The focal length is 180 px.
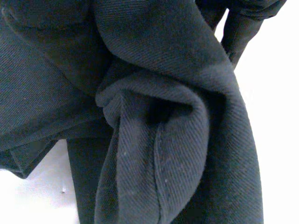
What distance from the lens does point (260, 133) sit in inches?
16.07

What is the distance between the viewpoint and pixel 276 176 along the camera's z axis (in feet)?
1.076

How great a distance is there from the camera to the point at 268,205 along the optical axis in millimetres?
256

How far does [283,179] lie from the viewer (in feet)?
1.109

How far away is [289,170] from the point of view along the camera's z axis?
0.369 metres

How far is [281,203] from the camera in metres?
0.280

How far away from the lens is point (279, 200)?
28.2 cm

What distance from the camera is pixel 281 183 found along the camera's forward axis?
1.059 ft
